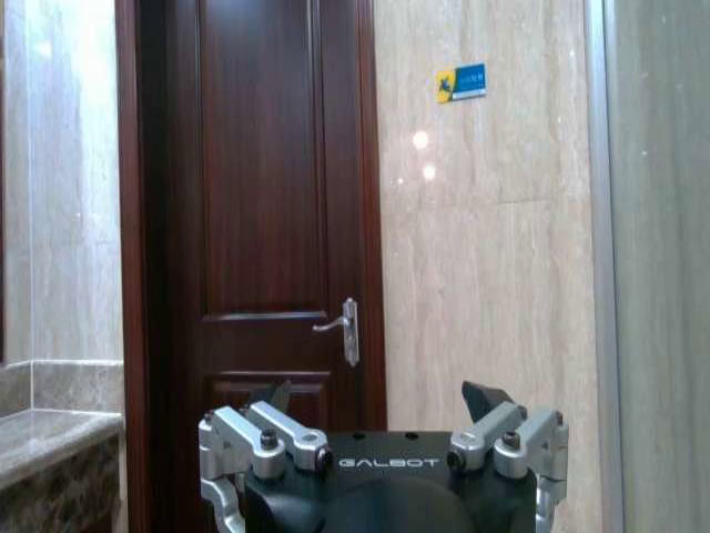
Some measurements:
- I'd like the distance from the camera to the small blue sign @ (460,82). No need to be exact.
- That's 36 inches.
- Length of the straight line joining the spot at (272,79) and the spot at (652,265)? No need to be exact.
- About 41 inches.
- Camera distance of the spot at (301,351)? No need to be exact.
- Depth: 43 inches.
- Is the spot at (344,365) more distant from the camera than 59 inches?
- no
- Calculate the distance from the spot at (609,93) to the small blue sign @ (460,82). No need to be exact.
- Somewhere around 13 inches.
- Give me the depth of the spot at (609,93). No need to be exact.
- It's 32 inches away.
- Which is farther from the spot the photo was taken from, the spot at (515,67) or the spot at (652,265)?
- The spot at (515,67) is deeper.
